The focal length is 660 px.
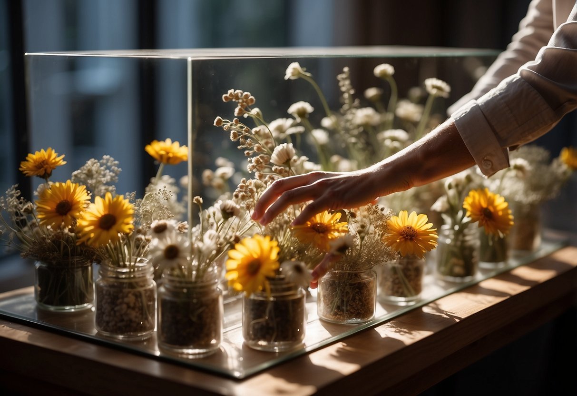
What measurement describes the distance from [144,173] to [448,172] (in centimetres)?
53

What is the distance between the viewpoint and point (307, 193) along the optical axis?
0.96 m

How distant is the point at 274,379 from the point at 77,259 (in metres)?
0.41

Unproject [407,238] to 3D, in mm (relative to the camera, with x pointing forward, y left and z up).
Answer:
(1018, -183, -62)

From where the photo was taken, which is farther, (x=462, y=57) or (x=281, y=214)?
(x=462, y=57)

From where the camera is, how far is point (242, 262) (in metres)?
0.86

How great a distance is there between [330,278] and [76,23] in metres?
1.63

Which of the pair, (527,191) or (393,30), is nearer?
(527,191)

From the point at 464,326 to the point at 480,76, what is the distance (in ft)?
2.54

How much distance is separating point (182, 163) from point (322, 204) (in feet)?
1.06

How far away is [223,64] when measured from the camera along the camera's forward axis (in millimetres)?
998

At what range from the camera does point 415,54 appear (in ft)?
4.69

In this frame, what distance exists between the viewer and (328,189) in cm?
96

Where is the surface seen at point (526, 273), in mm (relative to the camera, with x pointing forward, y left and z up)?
(1435, -516, -164)

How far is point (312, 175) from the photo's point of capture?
1003mm

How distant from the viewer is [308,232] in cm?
96

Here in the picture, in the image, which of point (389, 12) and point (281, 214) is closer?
point (281, 214)

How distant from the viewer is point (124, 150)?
1350 millimetres

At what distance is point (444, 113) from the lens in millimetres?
1639

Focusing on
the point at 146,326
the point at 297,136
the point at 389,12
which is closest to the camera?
the point at 146,326

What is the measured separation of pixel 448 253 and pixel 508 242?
9.1 inches

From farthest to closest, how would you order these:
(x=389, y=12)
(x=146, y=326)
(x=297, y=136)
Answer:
(x=389, y=12) > (x=297, y=136) > (x=146, y=326)

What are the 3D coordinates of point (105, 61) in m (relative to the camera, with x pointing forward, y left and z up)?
(1.08, 0.30, 0.22)
